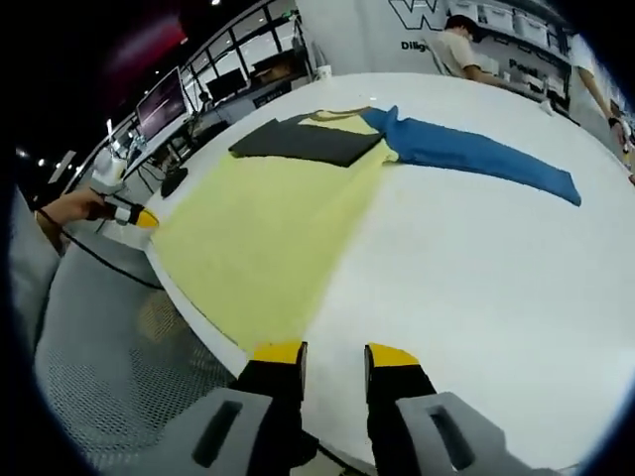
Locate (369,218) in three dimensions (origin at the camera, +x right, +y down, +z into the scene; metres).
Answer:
(0.039, -0.025, 0.194)

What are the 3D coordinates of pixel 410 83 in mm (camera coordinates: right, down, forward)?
(289, -572, 535)

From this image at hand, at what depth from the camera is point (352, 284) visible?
159mm

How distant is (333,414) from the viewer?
0.341 ft

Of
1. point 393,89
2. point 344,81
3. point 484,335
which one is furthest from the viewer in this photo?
point 344,81

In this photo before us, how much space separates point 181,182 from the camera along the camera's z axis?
419mm

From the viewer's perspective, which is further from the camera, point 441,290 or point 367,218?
point 367,218

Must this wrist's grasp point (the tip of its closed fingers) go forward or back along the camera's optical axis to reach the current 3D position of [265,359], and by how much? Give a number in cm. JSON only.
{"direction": "back", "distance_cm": 4.5}

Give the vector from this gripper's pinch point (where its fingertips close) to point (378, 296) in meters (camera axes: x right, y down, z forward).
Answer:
(0.026, -0.018, 0.021)

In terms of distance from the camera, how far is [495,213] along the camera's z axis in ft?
0.53

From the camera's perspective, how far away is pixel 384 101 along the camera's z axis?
411 millimetres

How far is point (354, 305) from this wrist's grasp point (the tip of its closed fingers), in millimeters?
25

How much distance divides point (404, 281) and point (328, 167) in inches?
7.02

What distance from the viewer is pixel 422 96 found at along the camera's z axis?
414 millimetres

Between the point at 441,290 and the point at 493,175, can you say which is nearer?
the point at 441,290

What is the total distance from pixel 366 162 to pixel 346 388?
0.784 ft

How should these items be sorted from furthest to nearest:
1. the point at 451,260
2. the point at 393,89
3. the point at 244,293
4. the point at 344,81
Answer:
the point at 344,81
the point at 393,89
the point at 244,293
the point at 451,260

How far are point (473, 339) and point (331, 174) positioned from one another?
0.23 meters

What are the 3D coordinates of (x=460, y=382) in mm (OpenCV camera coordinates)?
(87, 90, 95)

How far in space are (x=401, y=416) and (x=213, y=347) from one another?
166 mm

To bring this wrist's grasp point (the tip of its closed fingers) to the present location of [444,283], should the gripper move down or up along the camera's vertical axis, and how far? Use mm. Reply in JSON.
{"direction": "up", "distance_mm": 27}

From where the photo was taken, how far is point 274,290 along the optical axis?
17.1 centimetres

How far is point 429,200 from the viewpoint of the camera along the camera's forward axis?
19.1 centimetres

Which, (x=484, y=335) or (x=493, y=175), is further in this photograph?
(x=493, y=175)

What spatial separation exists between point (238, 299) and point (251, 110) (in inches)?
91.65

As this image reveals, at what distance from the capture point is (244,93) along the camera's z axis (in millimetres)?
1787

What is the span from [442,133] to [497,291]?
258 mm
